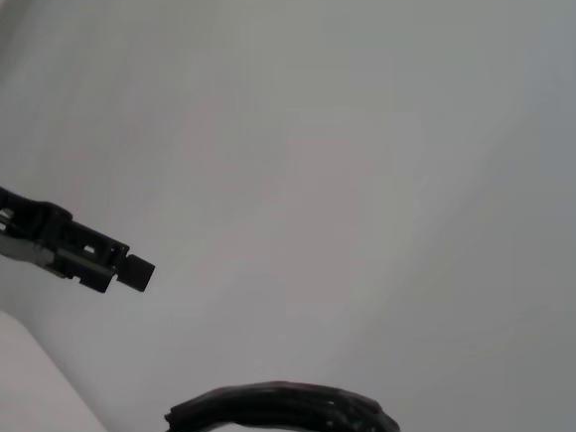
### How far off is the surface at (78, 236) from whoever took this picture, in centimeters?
36.8 cm

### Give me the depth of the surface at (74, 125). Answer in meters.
0.879 m

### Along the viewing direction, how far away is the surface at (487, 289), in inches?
18.8 in

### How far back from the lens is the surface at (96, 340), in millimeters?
702 mm

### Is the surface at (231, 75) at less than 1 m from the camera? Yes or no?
yes

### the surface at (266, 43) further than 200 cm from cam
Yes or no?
no

